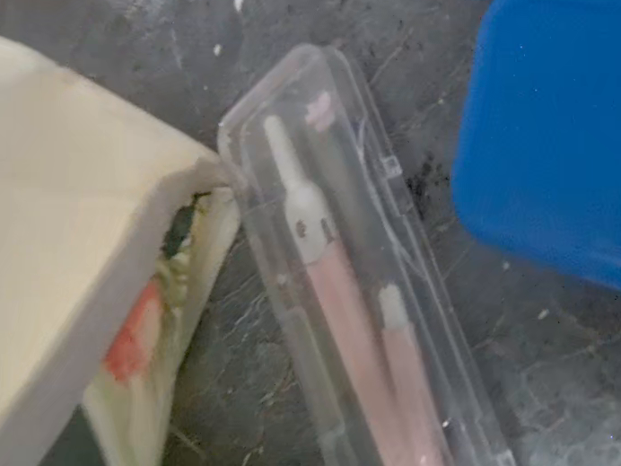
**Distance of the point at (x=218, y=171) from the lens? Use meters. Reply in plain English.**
Seen from the camera, the point at (x=218, y=171) lies at a depth of 0.194 m.

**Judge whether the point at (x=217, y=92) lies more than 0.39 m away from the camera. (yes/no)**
no

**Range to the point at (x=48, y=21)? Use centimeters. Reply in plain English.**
In camera coordinates, the point at (x=48, y=21) has a depth of 26.8 cm.

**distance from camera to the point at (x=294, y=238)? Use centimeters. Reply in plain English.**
The point at (x=294, y=238) sits 17.9 cm from the camera.

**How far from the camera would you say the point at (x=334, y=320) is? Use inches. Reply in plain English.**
The camera sees the point at (x=334, y=320) at a depth of 6.7 in.

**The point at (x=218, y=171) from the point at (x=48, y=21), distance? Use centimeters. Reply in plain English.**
Measured in 3D, the distance from the point at (x=218, y=171) to the point at (x=48, y=21) is 12.1 cm.

